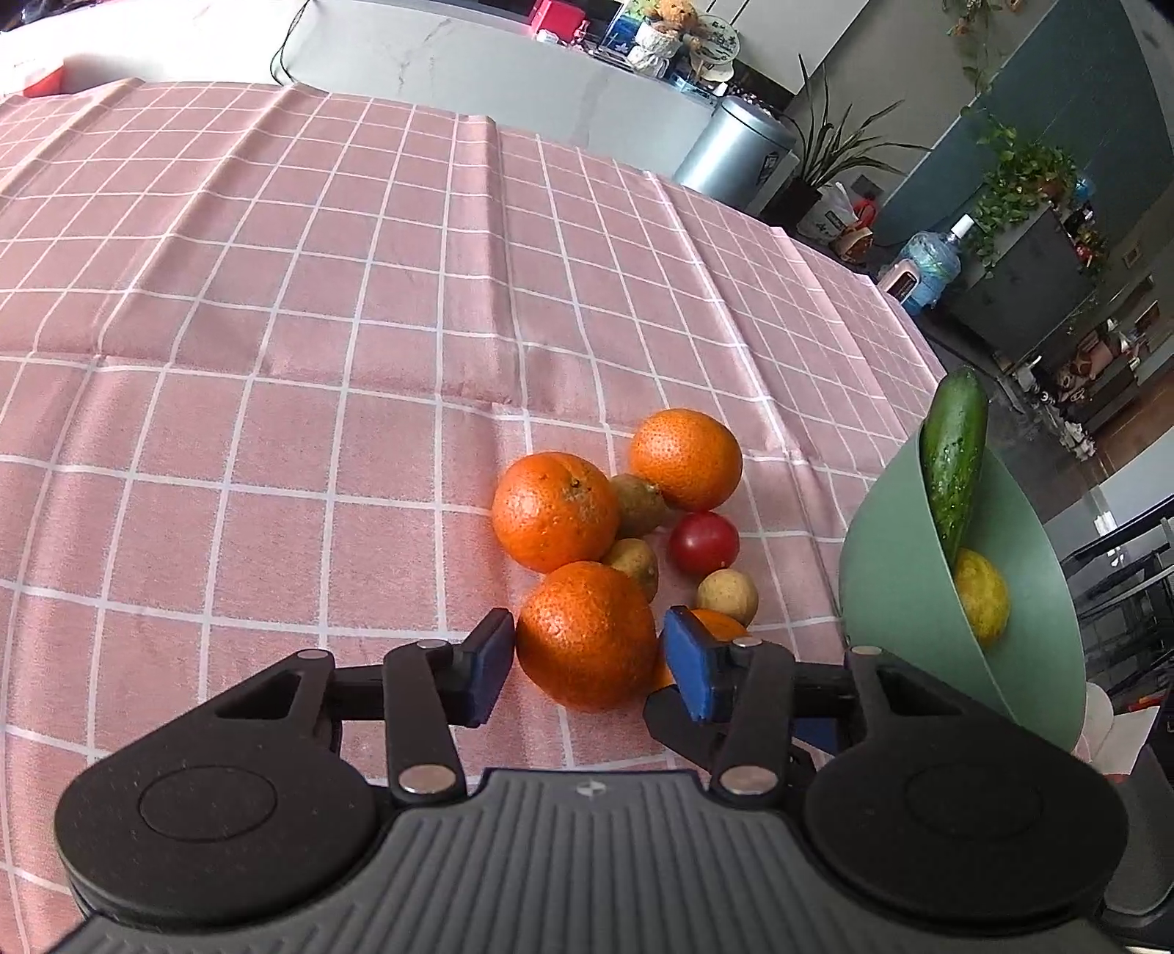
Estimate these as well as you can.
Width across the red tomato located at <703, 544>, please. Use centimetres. About 2.8 cm
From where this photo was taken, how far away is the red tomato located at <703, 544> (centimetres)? About 21.1 cm
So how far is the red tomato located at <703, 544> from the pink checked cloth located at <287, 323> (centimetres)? About 19.7 cm
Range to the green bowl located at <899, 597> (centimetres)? About 19.4 cm
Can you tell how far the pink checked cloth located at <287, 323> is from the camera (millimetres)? About 200 mm
